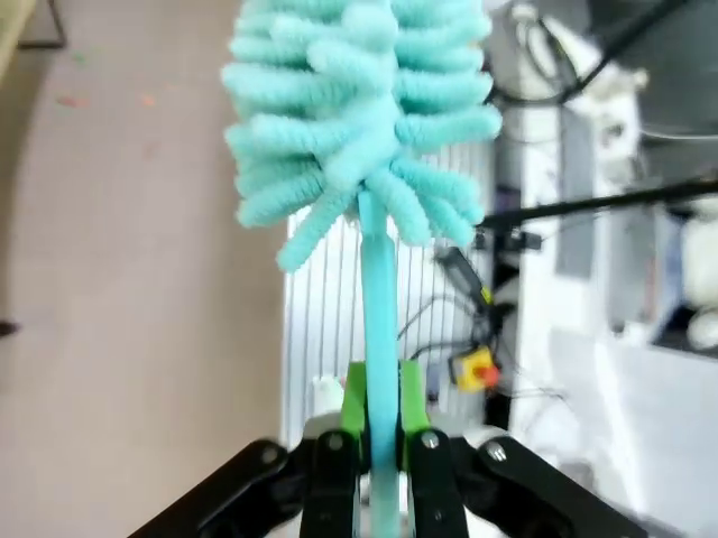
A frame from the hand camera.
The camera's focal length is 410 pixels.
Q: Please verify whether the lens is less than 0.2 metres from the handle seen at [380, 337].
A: yes
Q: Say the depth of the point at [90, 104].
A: approximately 437 millimetres
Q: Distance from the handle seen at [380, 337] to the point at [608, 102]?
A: approximately 1250 millimetres
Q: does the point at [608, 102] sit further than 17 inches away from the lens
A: yes
